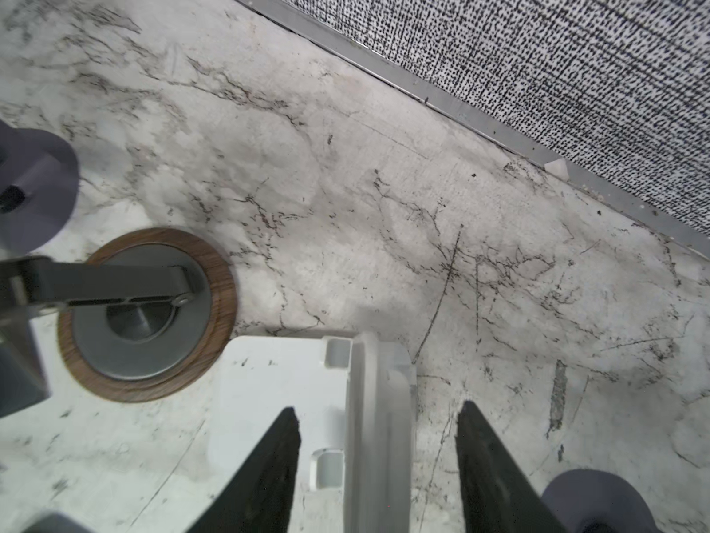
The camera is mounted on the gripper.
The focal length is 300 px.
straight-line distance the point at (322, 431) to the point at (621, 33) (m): 0.297
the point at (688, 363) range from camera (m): 0.206
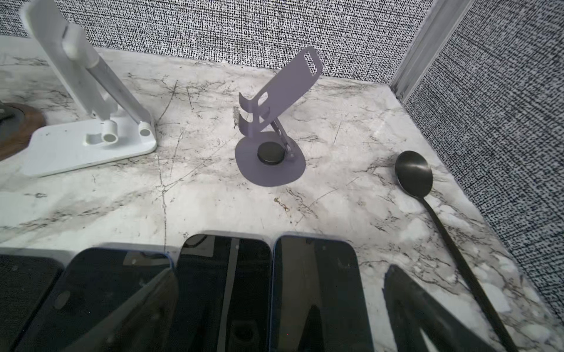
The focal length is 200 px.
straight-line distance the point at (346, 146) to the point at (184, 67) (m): 0.294
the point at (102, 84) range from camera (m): 0.174
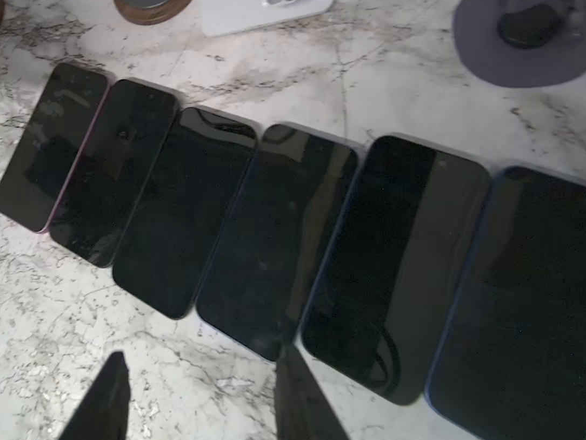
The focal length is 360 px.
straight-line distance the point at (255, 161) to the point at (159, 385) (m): 0.166
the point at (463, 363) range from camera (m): 0.253
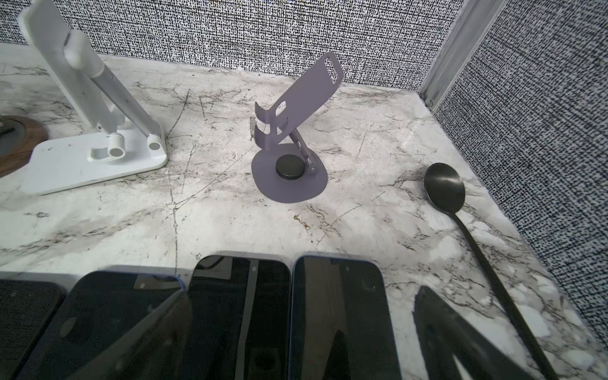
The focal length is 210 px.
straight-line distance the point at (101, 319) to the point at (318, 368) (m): 0.136
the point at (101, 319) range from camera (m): 0.131
